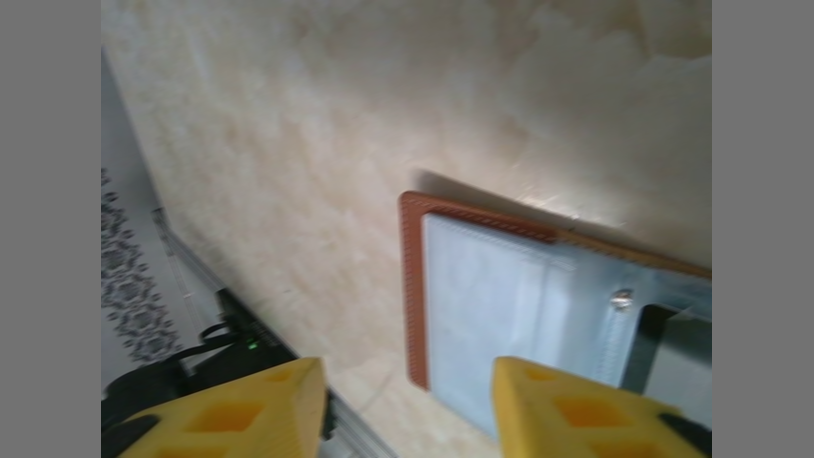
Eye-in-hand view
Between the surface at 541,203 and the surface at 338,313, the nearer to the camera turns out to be the surface at 541,203.
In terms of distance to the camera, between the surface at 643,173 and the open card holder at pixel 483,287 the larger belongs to the open card holder at pixel 483,287.
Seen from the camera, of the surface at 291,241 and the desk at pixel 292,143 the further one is the surface at 291,241.
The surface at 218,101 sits 24 centimetres from the camera.
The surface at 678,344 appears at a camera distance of 9 centimetres.
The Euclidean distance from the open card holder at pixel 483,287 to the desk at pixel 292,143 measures 13 centimetres.
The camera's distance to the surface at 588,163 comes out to 10 centimetres.
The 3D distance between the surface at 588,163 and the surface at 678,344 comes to 5 centimetres.
